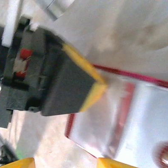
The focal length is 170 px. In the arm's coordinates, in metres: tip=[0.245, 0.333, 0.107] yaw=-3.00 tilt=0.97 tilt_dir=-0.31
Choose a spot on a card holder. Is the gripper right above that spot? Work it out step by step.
Card holder: at (166, 110)
Going straight down, the gripper lands at: (145, 136)
Offset right in the picture ≈ 0.015 m
Offset up in the picture ≈ 0.026 m
Picture right, in the arm's axes = (cos(yaw), sin(yaw)) = (cos(-3.00), sin(-3.00)) = (-0.990, -0.141)
Picture up, in the arm's axes = (-sin(yaw), cos(yaw)) = (0.141, -0.990)
Move = offset right * picture right + offset up * picture up = 0.015 * (-0.990, -0.141) + 0.026 * (0.141, -0.990) = (-0.011, -0.028) m
Goal = tip + move = (0.245, 0.333) + (-0.011, -0.028) = (0.234, 0.305) m
Distance to move = sqrt((-0.011)^2 + (-0.028)^2) = 0.030 m
Lined up (within 0.02 m)? 0.030 >= 0.02, so no
